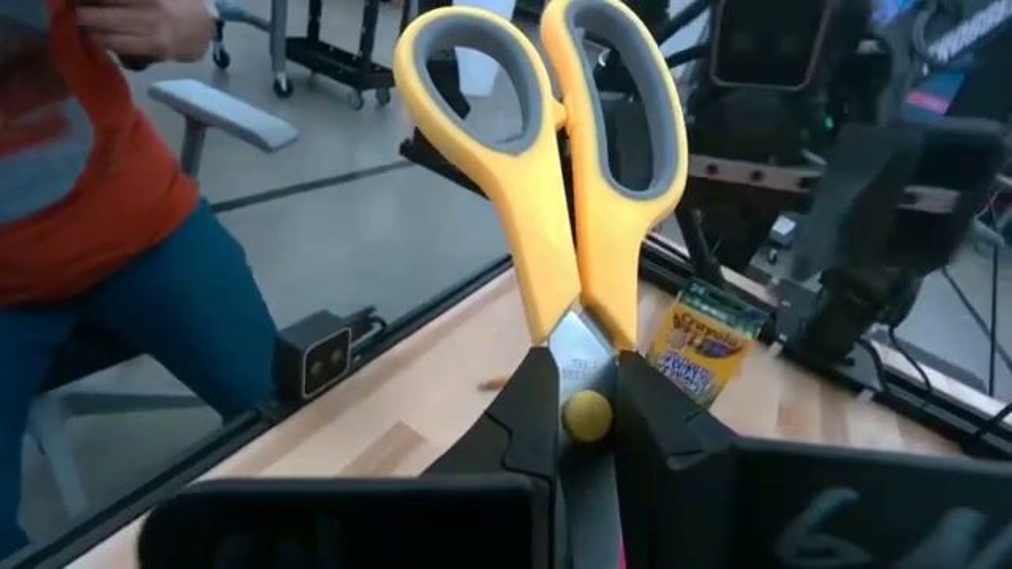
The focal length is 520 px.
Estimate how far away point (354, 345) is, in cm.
39.2
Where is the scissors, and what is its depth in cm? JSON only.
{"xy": [571, 275], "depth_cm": 11.0}
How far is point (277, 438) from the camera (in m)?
0.331
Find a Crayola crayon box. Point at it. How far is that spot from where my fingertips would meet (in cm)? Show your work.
Where the fingertips would meet: pixel (563, 374), depth ≈ 10.9 cm
Crayola crayon box: pixel (707, 332), depth ≈ 44.1 cm
Forward = object depth - fingertip depth = 44.1 - 10.9 = 33.2 cm
Right of the fingertips ≈ 15.6 cm
Down from the fingertips ≈ 2.1 cm
Total distance = √(forward² + right² + down²) = √(33.2² + 15.6² + 2.1²) = 36.7 cm
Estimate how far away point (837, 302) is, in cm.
58.8
